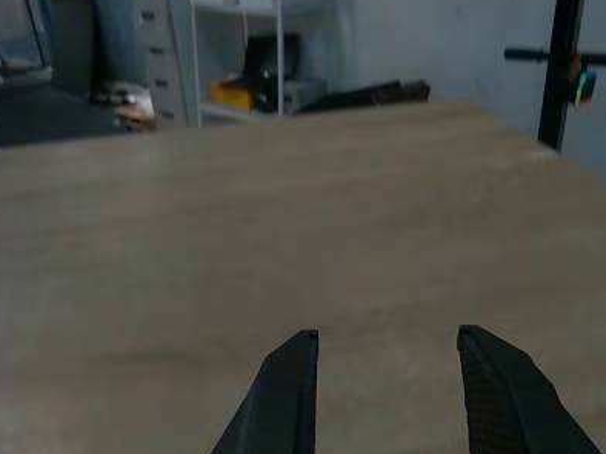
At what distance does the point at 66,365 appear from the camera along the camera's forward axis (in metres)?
0.318

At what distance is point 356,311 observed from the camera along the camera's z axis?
0.343m

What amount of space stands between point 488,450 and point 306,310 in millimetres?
263

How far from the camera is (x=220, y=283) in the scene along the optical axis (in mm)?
382

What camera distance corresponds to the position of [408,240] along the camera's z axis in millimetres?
416

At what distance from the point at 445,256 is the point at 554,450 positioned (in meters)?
0.324

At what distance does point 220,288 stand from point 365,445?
0.520 ft

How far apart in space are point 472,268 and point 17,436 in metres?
0.259

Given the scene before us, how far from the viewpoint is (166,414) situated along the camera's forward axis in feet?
0.908

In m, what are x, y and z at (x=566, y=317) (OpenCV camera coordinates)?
(0.137, 0.047, 0.316)

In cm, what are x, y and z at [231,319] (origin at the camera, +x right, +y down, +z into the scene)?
(-3.9, 5.1, 34.5)

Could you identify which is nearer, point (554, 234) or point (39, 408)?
point (39, 408)

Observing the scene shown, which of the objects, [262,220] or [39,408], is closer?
[39,408]

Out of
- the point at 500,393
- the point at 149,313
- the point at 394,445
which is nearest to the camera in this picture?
the point at 500,393

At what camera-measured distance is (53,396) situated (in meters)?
0.295

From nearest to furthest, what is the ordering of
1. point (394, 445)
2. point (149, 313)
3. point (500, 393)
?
1. point (500, 393)
2. point (394, 445)
3. point (149, 313)

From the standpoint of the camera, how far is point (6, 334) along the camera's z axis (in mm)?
350

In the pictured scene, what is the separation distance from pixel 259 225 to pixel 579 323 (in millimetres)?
231

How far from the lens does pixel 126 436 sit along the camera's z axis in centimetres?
26.6

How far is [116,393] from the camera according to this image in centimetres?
29.3

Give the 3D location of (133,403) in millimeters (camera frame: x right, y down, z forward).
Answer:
(-78, 82, 285)
